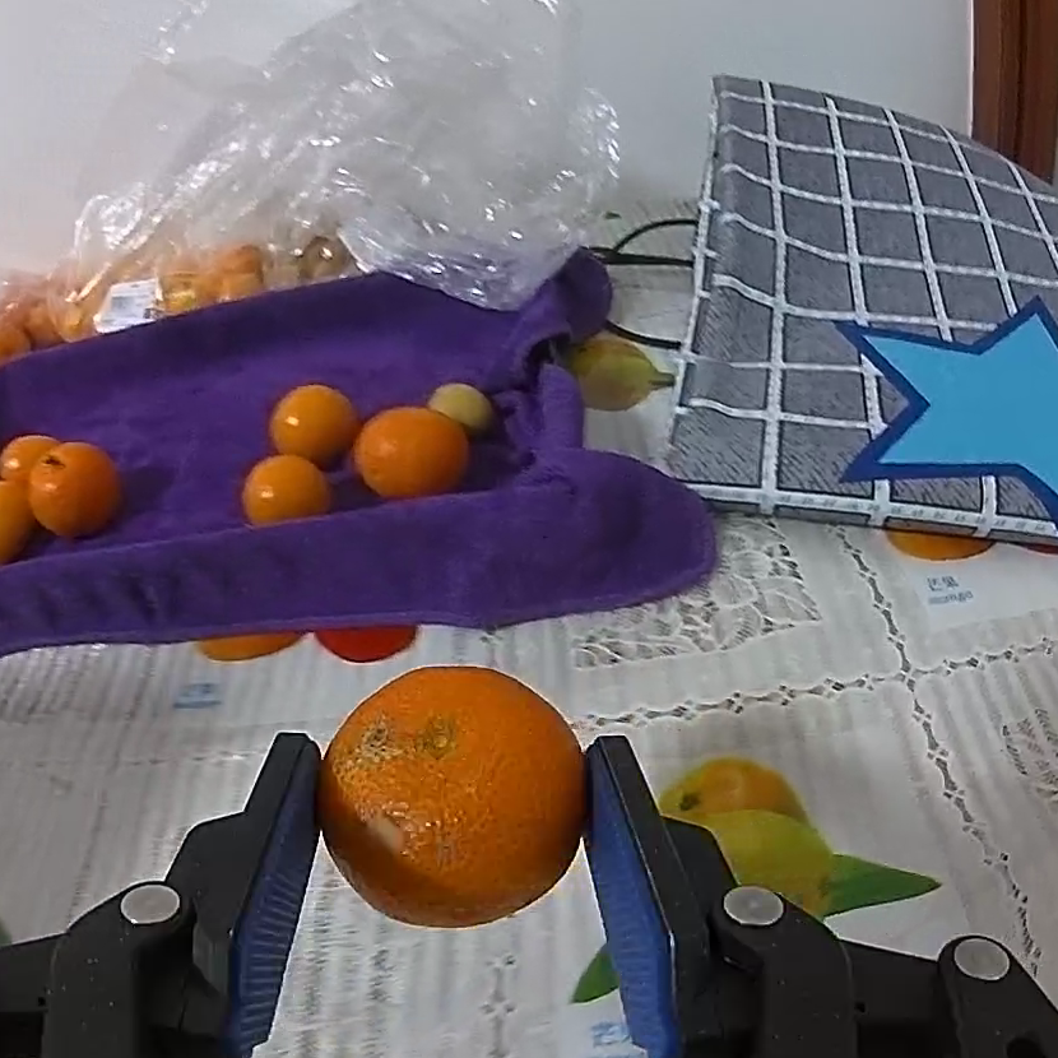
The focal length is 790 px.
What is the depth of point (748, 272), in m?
0.318
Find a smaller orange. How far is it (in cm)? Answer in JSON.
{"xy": [283, 486], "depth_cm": 27.7}
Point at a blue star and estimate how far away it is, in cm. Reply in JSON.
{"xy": [1012, 404], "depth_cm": 24.4}
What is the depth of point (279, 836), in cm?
9.1
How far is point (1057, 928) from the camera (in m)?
0.131
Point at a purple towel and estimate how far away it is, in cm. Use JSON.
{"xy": [552, 525], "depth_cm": 23.2}
